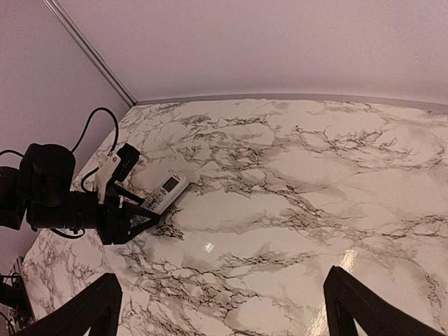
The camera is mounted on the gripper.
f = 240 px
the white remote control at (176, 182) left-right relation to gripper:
left
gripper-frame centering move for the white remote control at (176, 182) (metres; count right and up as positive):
-0.074, -0.122
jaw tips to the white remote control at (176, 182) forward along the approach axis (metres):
0.298
